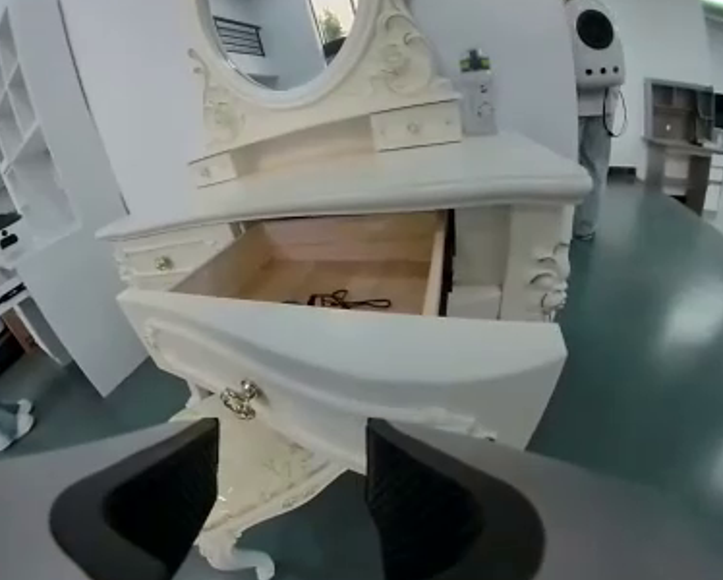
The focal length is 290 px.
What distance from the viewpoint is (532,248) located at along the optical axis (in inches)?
13.00

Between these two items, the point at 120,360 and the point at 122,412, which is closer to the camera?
the point at 122,412

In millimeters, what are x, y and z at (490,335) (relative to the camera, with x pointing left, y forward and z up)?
(-67, 151, -23)

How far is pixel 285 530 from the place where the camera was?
602 mm

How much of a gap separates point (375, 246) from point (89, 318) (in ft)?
4.275

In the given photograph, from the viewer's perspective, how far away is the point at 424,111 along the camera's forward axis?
1.645 ft

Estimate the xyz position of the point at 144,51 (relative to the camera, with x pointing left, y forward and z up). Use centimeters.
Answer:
(68.6, 62.2, 82.2)

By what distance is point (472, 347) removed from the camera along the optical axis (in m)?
0.147

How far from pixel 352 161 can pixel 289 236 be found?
0.199 metres

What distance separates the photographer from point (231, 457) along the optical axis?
401 mm

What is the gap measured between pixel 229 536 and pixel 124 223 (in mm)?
708

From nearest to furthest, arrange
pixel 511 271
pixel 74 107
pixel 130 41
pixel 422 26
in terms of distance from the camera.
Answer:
pixel 511 271 → pixel 422 26 → pixel 130 41 → pixel 74 107

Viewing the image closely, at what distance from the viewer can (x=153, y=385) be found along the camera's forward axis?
105.9 cm

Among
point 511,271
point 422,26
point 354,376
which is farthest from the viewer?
point 422,26

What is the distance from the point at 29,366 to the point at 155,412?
4.617ft

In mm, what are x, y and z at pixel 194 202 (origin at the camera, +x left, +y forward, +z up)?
(361, 551, 196)

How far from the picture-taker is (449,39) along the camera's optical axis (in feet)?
1.693

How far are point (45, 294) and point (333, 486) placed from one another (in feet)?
4.184

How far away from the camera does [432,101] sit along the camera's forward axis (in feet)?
1.592

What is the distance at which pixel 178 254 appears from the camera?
1.652 feet

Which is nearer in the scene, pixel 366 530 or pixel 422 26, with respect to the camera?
pixel 422 26

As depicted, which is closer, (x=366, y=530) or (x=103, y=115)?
(x=366, y=530)

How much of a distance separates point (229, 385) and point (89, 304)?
126.3 cm
